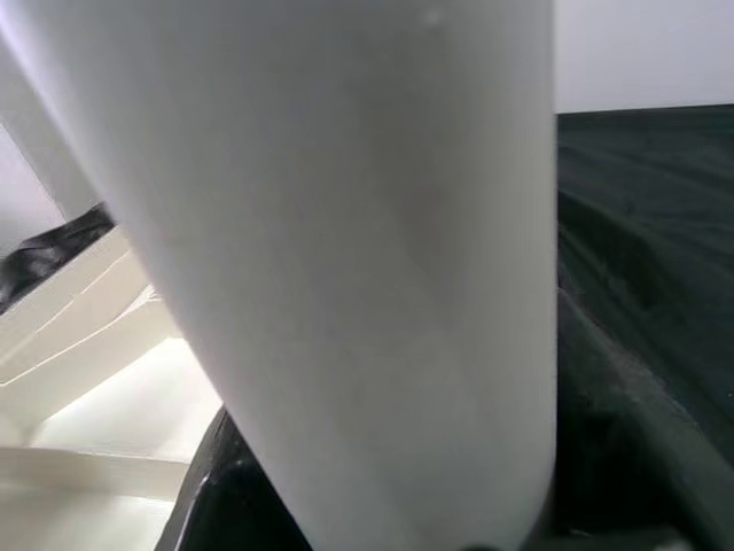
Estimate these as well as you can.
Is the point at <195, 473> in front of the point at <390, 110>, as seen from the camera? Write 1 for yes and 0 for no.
0

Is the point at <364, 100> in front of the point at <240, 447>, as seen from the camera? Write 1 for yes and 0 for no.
1

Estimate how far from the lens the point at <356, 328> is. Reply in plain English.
Somewhere near 5.0 cm.

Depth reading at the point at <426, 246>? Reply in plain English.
It's about 4.7 cm away.

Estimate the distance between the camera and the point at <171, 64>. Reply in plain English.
About 3.9 cm.

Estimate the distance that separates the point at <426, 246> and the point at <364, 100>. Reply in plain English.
~1.5 cm

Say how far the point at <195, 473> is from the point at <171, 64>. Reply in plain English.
My estimate is 5.1 cm.

